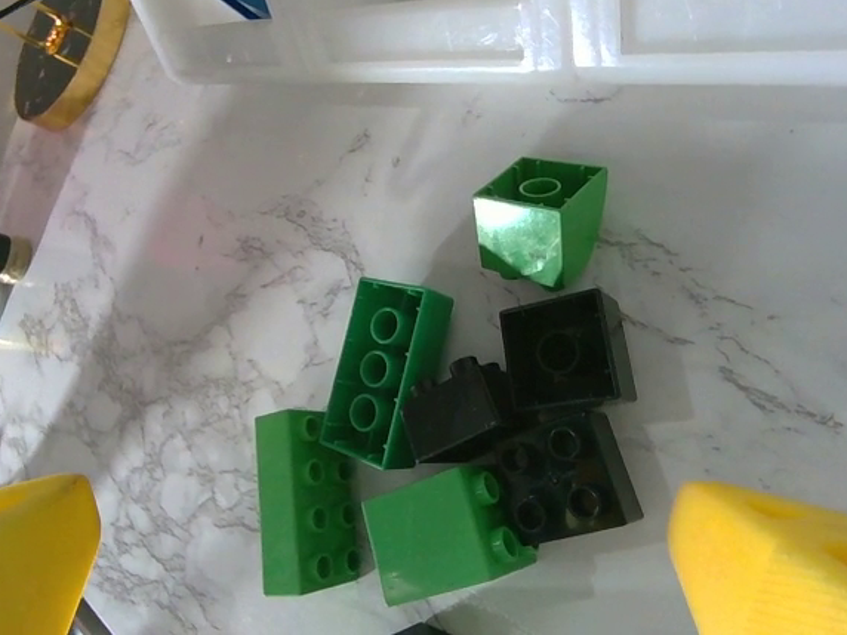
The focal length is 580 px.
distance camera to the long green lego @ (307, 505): 0.21 meters
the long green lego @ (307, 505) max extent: 0.06 meters
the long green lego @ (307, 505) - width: 0.04 meters
